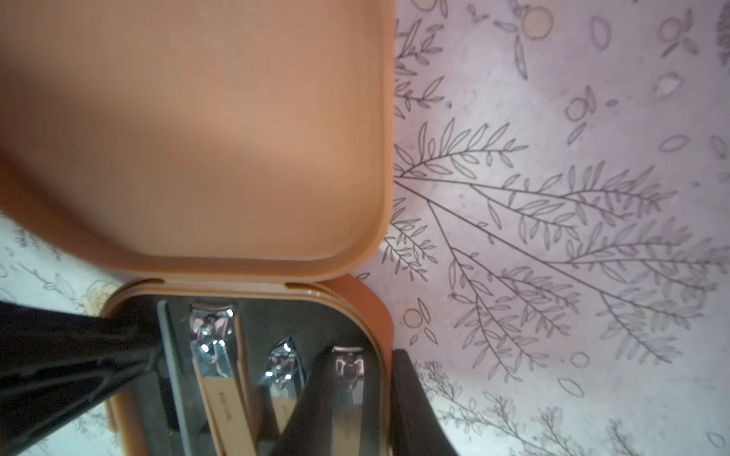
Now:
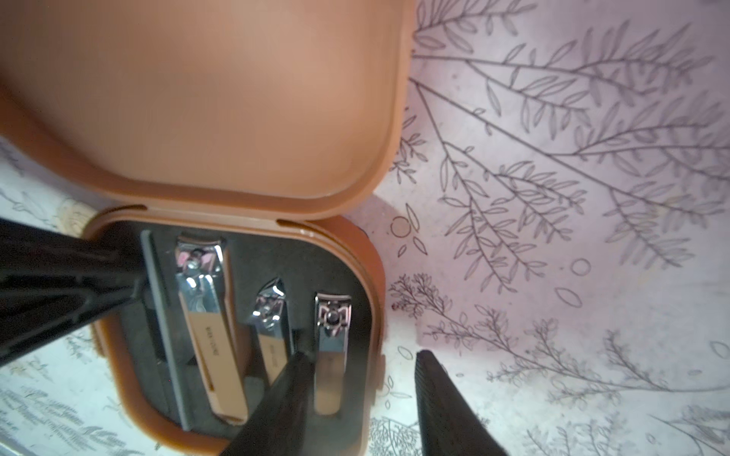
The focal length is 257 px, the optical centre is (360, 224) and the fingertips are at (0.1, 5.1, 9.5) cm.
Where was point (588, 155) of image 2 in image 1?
[579, 264]
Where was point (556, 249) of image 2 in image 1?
[557, 342]
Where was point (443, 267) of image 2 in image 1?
[452, 356]
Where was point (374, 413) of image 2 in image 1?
out of view
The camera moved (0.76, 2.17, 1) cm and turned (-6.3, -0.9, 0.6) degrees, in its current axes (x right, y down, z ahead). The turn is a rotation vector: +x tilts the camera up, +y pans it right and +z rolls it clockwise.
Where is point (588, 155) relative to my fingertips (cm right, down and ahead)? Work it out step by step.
Same point in image 1: (579, 264)
Lens distortion: small, but non-square pixels can throw off triangulation
Depth by eye ≈ 7.7 cm
Right of the camera ≈ 6.9 cm
Down from the camera ≈ -1.9 cm
Offset = (right, down, depth) − fingertips = (6.9, -1.9, 7.7) − (0.1, 5.1, 9.5) = (6.8, -7.0, -1.8) cm
Is that point where the fingertips would close? no
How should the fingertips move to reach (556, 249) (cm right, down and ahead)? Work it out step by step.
Same point in image 1: (557, 342)
Lens distortion: small
Without the rotation = (557, 342) rotated by (6.3, 0.9, -0.6) degrees = (556, 308)
Parallax in y = 308 − 249 = 59 px
Pixels from centre = 308 − 224 = 84 px
Depth = (focal length × move down − pixels from centre × move ahead) ÷ parallax = (257 × 2.17 − 84 × 1) ÷ 59 = (557.69 − 84) ÷ 59 = 473.69 ÷ 59 = 8.0 cm
Right of the camera = (x − centre x) × depth ÷ focal length = (556 − 360) × 8.0 ÷ 257 = 6.1 cm
Down from the camera = (y − centre y) × depth ÷ focal length = (249 − 224) × 8.0 ÷ 257 = 0.8 cm
Offset = (right, down, depth) − fingertips = (6.1, 0.8, 8.0) − (0.1, 5.1, 9.5) = (6.0, -4.3, -1.5) cm
Is that point where the fingertips would close? no
